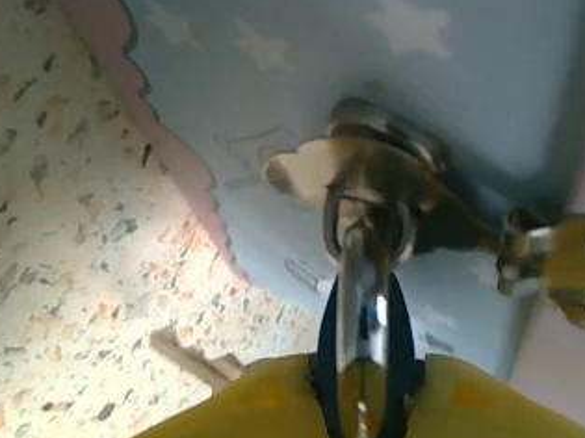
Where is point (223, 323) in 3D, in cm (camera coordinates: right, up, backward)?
(-1.4, -2.2, -15.8)

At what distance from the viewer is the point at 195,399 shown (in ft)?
0.530

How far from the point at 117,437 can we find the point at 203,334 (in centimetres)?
2.5

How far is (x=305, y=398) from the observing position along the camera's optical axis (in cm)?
8.3

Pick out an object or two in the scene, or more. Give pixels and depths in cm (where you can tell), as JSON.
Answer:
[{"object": "hasp", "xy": [368, 160]}, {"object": "padlock", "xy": [363, 336], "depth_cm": 7.7}]

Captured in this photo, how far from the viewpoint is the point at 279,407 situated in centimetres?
8.0

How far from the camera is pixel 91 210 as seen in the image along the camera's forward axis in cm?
10.4

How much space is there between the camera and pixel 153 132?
10.3cm

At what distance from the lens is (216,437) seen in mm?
75

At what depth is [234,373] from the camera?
0.553 ft

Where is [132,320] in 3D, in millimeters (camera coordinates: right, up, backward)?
(-26, -16, -125)

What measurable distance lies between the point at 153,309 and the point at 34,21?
0.062 metres

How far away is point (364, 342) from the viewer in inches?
3.03
